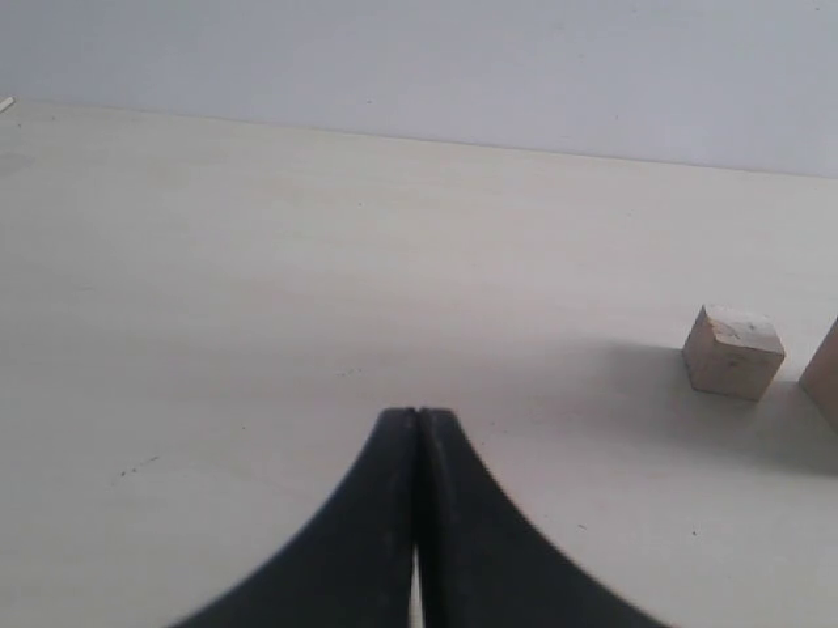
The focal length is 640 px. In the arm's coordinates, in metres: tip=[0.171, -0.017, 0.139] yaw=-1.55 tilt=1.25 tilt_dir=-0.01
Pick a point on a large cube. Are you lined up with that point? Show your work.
Large cube: pixel (825, 373)
Where the gripper would land if it went straight down: below the image
Offset right in the image ~ 0.260 m
Offset up in the image ~ 0.199 m
Image right, in the arm's axes = (cos(yaw), sin(yaw)) = (cos(-1.55), sin(-1.55)) = (0.021, -1.000)
Image up, in the arm's axes = (-sin(yaw), cos(yaw)) = (1.000, 0.021)
Move = offset right * image right + offset up * image up = 0.260 * (0.021, -1.000) + 0.199 * (1.000, 0.021) = (0.204, -0.256) m
Goal = tip + move = (0.171, -0.017) + (0.204, -0.256) = (0.375, -0.273) m
Distance to move = sqrt(0.204**2 + (-0.256)**2) = 0.327 m
Lined up (within 0.02 m)? 0.327 >= 0.02, so no
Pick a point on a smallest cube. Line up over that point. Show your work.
Smallest cube: pixel (732, 351)
Where the gripper would land if it went straight down: below the image
Offset right in the image ~ 0.196 m
Offset up in the image ~ 0.196 m
Image right, in the arm's axes = (cos(yaw), sin(yaw)) = (cos(-1.55), sin(-1.55)) = (0.021, -1.000)
Image up, in the arm's axes = (-sin(yaw), cos(yaw)) = (1.000, 0.021)
Move = offset right * image right + offset up * image up = 0.196 * (0.021, -1.000) + 0.196 * (1.000, 0.021) = (0.200, -0.192) m
Goal = tip + move = (0.171, -0.017) + (0.200, -0.192) = (0.371, -0.209) m
Distance to move = sqrt(0.200**2 + (-0.192)**2) = 0.277 m
Lined up before the move (within 0.02 m)? 0.277 >= 0.02, so no
